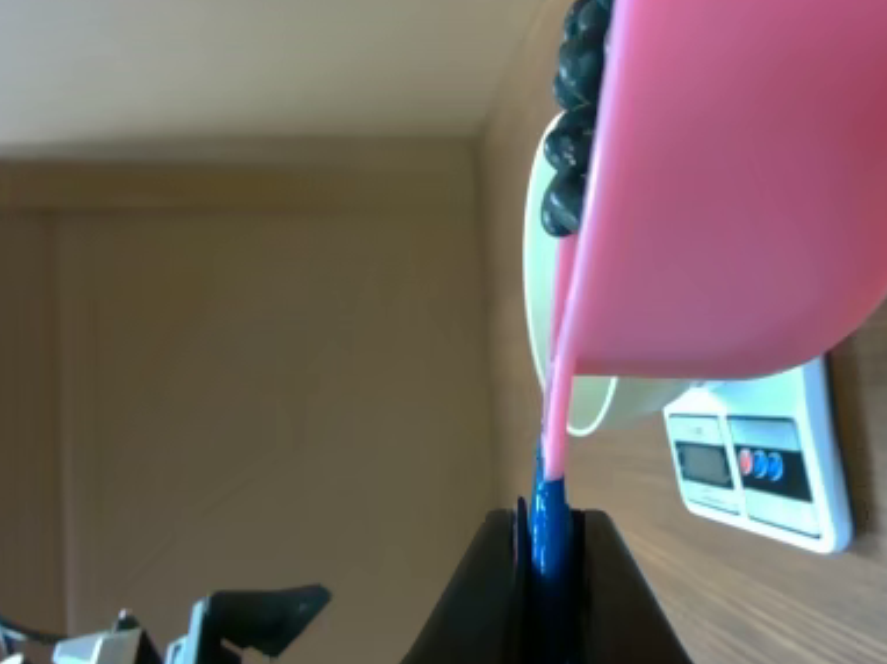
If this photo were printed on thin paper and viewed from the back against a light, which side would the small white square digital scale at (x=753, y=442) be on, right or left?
left
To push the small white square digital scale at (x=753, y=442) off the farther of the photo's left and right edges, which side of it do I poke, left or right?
right
